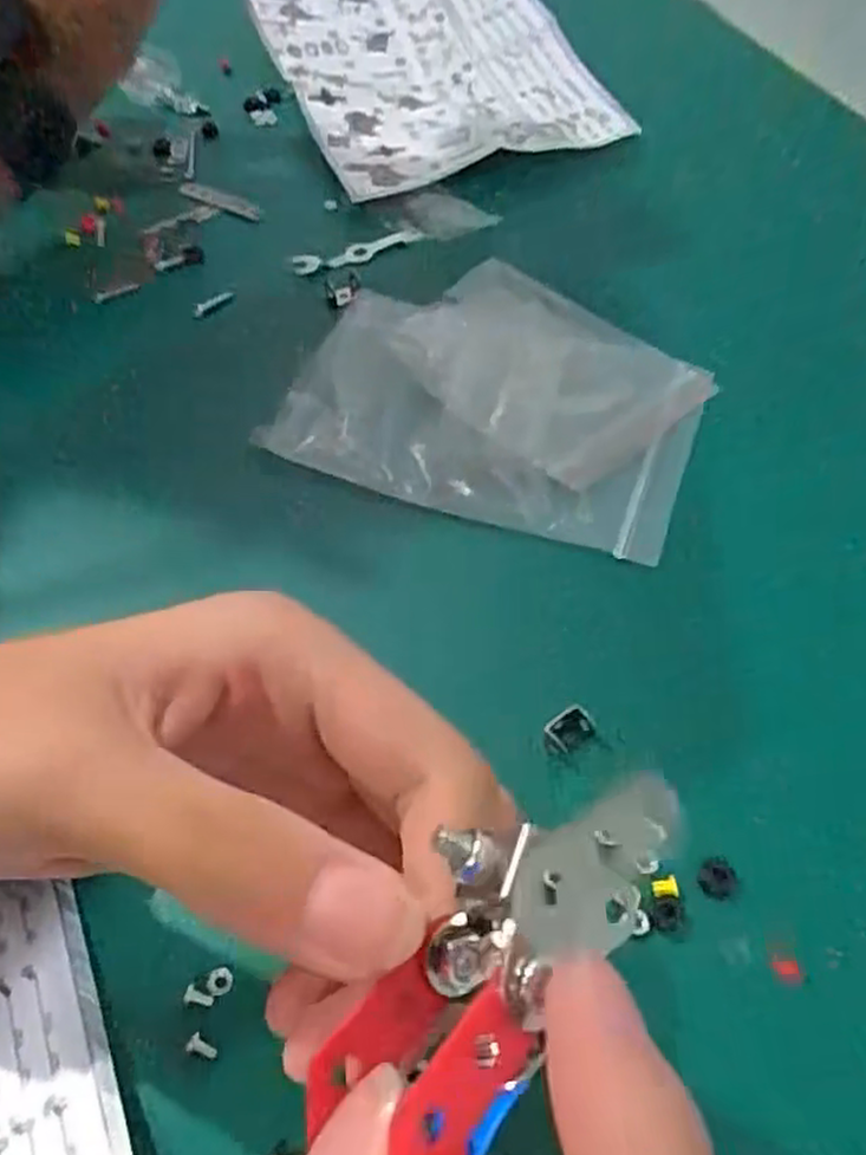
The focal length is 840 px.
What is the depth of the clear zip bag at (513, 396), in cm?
34.5
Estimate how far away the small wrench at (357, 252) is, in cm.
42.2
